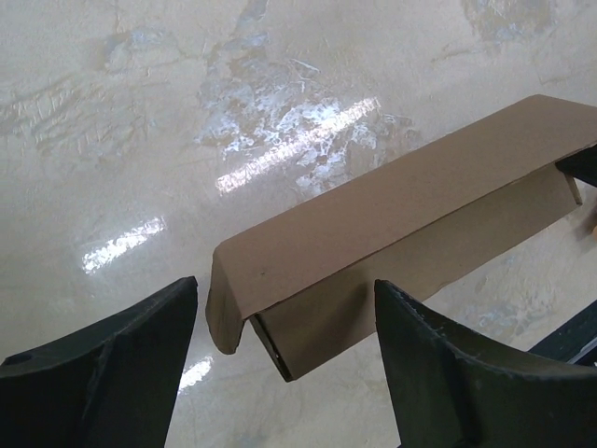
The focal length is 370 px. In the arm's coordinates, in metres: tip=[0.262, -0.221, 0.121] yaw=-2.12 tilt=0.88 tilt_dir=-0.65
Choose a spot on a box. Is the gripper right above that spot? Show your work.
Box: pixel (420, 221)
Where the gripper would land: (284, 287)
Offset right in the image: about 0.051 m
Offset up in the image: about 0.026 m
Image right, in the arm's axes = (cos(yaw), sin(yaw)) = (cos(-2.12), sin(-2.12)) = (-0.522, -0.853)
Image up, in the arm's axes = (-sin(yaw), cos(yaw)) = (0.853, -0.522)
Move = offset right * image right + offset up * image up = 0.051 * (-0.522, -0.853) + 0.026 * (0.853, -0.522) = (-0.004, -0.057) m
Goal = tip + move = (0.262, -0.221) + (-0.004, -0.057) = (0.258, -0.278) m
Length of the move = sqrt((-0.004)^2 + (-0.057)^2) = 0.057 m
Lined up (within 0.02 m)? 0.057 >= 0.02, so no
